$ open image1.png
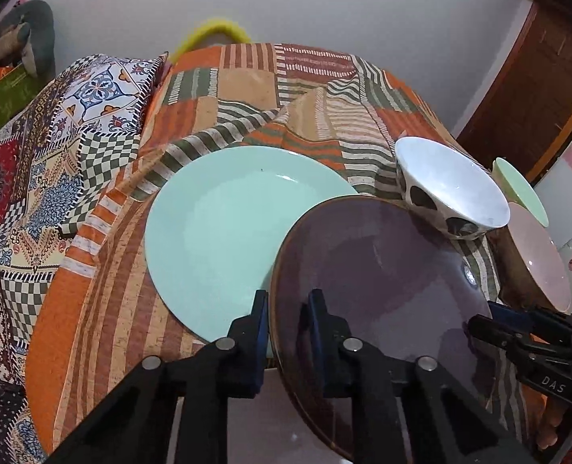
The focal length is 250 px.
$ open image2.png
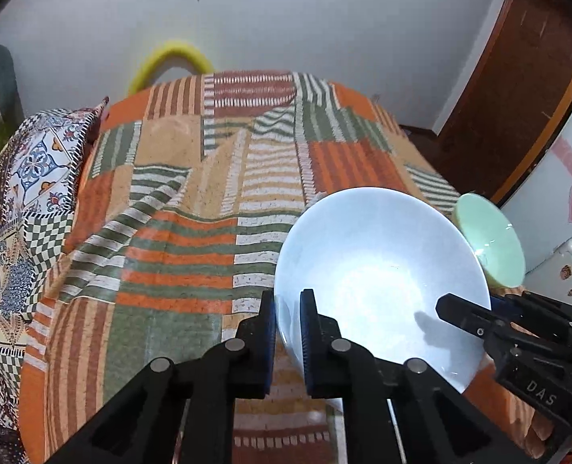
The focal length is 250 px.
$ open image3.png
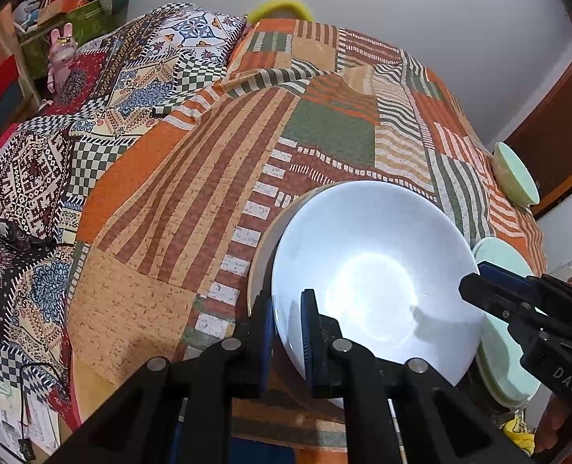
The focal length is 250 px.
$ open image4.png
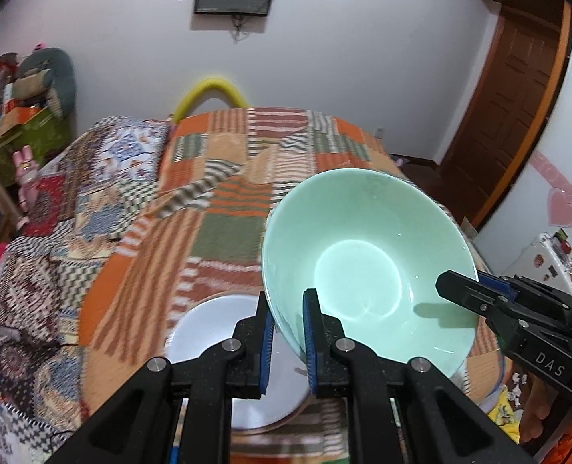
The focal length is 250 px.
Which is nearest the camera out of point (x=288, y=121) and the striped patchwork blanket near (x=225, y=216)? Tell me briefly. The striped patchwork blanket near (x=225, y=216), it seems.
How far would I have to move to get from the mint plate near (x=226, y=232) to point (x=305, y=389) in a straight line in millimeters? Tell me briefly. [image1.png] My estimate is 128 mm.
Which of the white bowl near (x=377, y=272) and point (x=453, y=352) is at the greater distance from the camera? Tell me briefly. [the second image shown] The white bowl near (x=377, y=272).
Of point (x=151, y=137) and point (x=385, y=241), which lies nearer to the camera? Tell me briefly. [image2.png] Looks like point (x=385, y=241).
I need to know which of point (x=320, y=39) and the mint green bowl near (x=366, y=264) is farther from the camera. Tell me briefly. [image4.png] Point (x=320, y=39) is the more distant one.
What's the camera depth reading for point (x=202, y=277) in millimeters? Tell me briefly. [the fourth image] Its depth is about 335 mm.
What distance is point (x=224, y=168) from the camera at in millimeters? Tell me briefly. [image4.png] The camera is 604 mm from point (x=224, y=168).
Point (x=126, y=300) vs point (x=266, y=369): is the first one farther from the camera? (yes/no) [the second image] Yes
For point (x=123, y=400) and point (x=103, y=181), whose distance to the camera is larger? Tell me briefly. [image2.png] Point (x=103, y=181) is further.
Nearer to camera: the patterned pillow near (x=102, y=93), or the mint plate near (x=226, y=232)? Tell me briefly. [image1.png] The mint plate is in front.
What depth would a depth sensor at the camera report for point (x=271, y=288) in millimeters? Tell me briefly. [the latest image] That's 108 mm.
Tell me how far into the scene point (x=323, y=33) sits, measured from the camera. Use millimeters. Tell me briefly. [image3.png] Roughly 507 mm from the viewpoint.
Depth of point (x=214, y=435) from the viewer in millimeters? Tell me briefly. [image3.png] That's 41 mm.
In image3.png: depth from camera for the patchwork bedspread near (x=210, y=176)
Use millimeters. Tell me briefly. Looks like 210 mm.
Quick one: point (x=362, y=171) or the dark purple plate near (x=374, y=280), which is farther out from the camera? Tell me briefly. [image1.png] Point (x=362, y=171).
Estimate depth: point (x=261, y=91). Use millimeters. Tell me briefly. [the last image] Approximately 1339 mm.
